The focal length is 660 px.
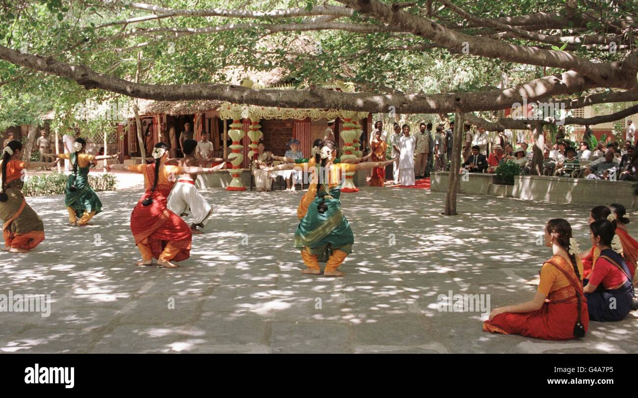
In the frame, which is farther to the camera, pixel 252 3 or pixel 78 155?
pixel 252 3

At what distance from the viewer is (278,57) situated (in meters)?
12.6

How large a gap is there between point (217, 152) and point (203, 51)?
35.4ft

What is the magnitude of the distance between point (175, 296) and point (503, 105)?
3777mm

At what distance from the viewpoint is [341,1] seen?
5082 millimetres

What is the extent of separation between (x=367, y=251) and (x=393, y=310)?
3.02 m

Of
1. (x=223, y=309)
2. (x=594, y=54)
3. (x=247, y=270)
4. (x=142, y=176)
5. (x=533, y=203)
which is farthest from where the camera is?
(x=142, y=176)

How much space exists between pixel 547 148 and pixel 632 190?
21.3 ft

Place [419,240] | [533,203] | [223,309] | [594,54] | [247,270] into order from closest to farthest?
[223,309], [247,270], [419,240], [594,54], [533,203]

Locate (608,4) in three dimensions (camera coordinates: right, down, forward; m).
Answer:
(4.59, -3.08, 10.41)

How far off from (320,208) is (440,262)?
1.89m

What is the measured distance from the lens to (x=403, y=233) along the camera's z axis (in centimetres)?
1083

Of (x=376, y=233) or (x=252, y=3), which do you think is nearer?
(x=376, y=233)

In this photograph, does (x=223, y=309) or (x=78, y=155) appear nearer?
(x=223, y=309)

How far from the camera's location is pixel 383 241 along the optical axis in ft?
33.3

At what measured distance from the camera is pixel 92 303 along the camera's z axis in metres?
6.52

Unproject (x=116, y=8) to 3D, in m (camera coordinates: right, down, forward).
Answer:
(-4.18, -3.92, 13.55)

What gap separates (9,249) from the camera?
365 inches

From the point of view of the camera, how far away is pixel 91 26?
11.7m

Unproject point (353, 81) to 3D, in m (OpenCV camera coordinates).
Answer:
(0.67, -2.29, 12.84)

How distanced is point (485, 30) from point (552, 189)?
5640 millimetres

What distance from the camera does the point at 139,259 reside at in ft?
28.7

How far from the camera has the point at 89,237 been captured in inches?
414
